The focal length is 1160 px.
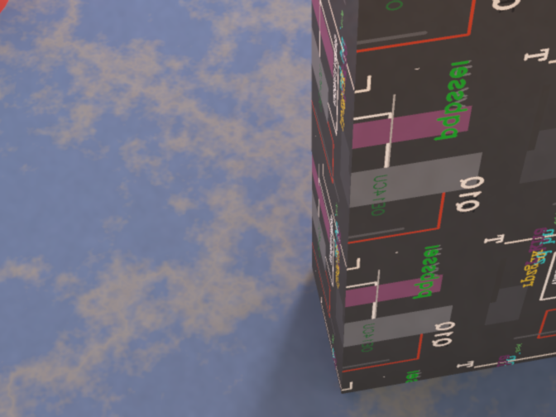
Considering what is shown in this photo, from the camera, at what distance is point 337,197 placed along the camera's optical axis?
14.77 inches

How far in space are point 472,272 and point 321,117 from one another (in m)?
0.075

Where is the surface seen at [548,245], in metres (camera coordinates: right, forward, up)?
(0.091, 0.392, -0.012)

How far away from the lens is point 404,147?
33.3cm

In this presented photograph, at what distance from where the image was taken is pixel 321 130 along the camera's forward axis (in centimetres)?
38.9

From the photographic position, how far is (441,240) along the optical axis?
377 millimetres

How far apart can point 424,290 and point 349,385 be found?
2.69 inches

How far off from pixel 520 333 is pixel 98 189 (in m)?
0.196

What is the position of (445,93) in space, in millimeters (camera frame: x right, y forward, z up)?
(46, 316, 31)

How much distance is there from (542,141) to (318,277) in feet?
0.500

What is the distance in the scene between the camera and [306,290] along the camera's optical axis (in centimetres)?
48.5

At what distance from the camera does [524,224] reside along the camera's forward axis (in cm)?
37.9

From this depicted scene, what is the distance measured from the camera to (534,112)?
0.331m

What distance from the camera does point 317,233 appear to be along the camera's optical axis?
1.480 ft

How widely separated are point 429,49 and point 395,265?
0.339 feet

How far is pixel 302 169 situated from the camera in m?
0.522

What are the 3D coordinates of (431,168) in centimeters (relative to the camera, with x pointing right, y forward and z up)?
(4.5, 34.4, 1.2)
